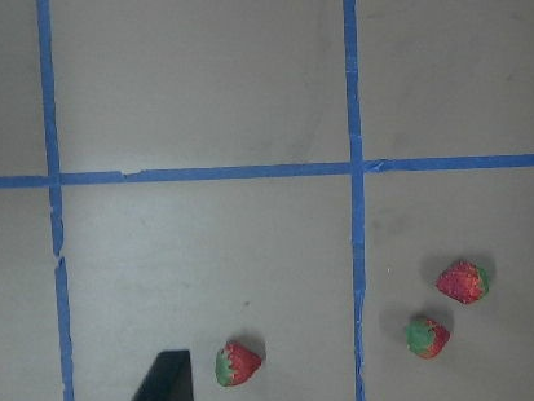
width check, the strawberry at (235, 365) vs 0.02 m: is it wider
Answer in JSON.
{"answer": true}
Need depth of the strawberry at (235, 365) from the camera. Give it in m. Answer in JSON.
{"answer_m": 0.469}
